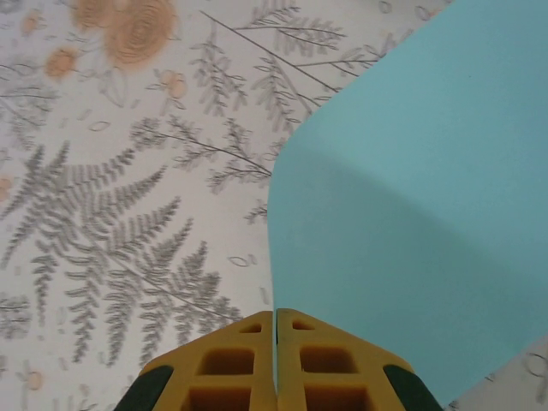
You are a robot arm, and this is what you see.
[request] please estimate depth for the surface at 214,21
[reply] ~16.9 centimetres
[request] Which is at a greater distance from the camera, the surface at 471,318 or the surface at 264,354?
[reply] the surface at 471,318
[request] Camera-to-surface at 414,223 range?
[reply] ~12.3 centimetres
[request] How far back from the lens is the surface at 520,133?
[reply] ~11.7 centimetres
